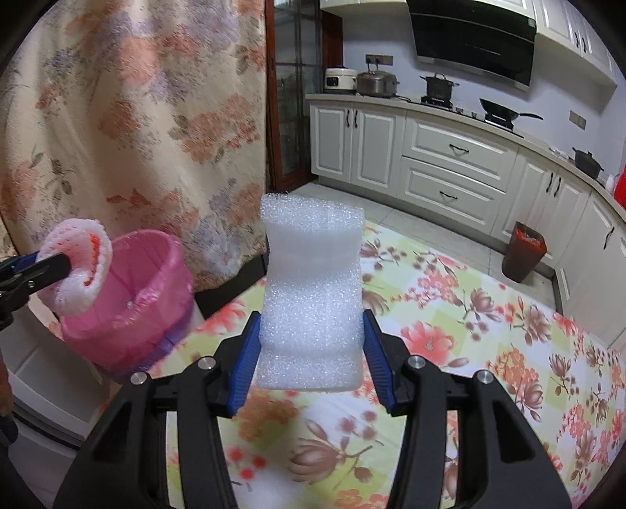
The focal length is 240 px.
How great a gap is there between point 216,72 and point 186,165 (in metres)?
0.21

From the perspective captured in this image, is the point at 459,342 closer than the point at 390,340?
No

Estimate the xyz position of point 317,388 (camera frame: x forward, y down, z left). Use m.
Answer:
(0.103, 0.062, -0.003)

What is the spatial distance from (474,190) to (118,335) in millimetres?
1654

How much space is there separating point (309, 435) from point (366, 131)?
167.6cm

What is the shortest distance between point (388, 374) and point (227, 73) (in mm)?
569

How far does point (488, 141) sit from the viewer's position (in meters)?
0.98

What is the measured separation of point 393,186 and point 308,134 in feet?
3.08

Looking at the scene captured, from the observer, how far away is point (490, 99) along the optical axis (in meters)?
1.10

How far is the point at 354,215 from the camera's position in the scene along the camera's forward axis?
0.384ft

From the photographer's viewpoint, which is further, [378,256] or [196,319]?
[378,256]

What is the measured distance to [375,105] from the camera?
4.277 ft

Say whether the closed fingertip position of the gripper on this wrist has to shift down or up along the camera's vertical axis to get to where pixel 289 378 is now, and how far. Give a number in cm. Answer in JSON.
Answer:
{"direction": "down", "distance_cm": 2.1}

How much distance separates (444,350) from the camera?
10.02 inches

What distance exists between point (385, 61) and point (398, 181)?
110.7 centimetres

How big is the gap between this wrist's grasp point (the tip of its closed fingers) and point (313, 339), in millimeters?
21

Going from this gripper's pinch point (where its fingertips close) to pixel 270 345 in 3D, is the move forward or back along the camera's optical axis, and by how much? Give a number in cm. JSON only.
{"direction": "back", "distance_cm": 2.1}

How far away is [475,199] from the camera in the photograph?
1221mm

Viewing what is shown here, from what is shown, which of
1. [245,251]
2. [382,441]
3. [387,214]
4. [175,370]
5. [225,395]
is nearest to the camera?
[225,395]

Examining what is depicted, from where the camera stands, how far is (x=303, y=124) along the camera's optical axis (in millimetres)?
1899

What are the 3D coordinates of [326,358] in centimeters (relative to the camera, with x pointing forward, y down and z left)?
(10.6, 4.7, -0.7)

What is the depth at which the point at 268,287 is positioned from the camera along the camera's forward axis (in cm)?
12.2

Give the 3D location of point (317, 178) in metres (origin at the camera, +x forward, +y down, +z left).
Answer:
(2.103, -0.718, -0.052)

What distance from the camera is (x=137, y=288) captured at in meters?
0.40

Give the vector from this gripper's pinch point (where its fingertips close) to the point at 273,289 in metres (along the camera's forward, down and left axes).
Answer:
(-0.008, -0.020, 0.021)

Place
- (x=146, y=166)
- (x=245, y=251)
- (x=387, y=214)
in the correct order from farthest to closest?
(x=387, y=214), (x=245, y=251), (x=146, y=166)

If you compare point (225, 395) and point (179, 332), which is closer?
point (225, 395)
